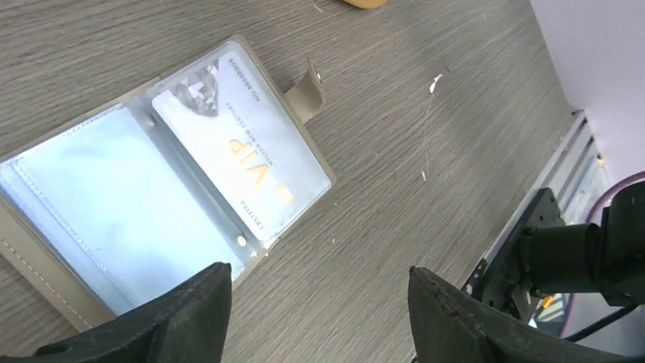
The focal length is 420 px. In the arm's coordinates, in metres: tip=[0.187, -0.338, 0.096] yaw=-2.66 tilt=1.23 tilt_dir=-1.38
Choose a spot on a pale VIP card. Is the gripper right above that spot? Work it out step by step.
Pale VIP card: at (218, 107)
Spot straight below the gripper: (216, 290)
Error right in the image ≈ -0.015 m
Error up in the image ≈ 0.088 m
Image right, in the arm's axes = (cos(yaw), sin(yaw)) = (cos(-2.66), sin(-2.66)) = (-0.886, -0.463)
Image up, in the arm's axes = (-sin(yaw), cos(yaw)) = (0.463, -0.886)
Move = error right × image right + error up × image up = -0.015 × (-0.886, -0.463) + 0.088 × (0.463, -0.886) = (0.054, -0.071) m
Target = tip + move = (0.187, -0.338) + (0.054, -0.071) = (0.241, -0.409) m
Distance to move = √(0.054² + (-0.071)²) = 0.089 m
Lined up (within 0.02 m)? 0.089 ≥ 0.02, so no
